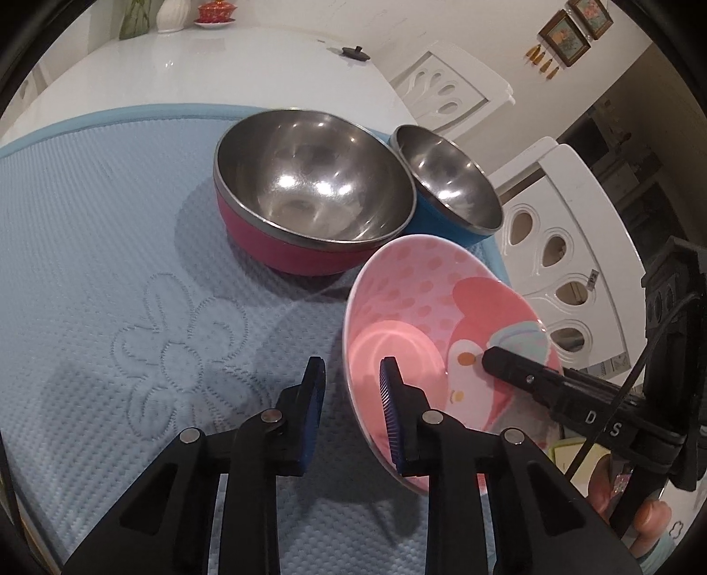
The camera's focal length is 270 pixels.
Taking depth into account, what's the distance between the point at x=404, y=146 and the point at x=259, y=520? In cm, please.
24.7 centimetres
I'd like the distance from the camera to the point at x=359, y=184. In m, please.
0.174 metres
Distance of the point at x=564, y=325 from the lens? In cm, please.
27.7 centimetres
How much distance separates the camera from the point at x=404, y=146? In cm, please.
20.3 centimetres
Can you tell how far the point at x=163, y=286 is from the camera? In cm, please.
13.4 centimetres
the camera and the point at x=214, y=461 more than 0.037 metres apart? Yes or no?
Yes
